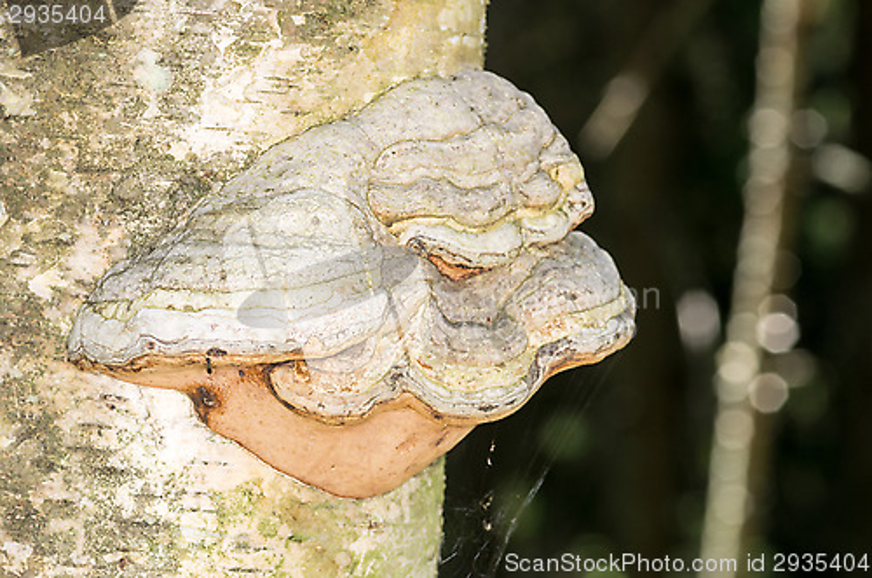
**Question:** How long would the polypore mushroom be if I held it up to a ruler?
(A) 18.0 cm
(B) 7.4 cm
(C) 11.5 cm
(D) 28.2 cm
**Answer:** A

**Question:** Range to the polypore mushroom?
(A) 47.9 cm
(B) 85.9 cm
**Answer:** A

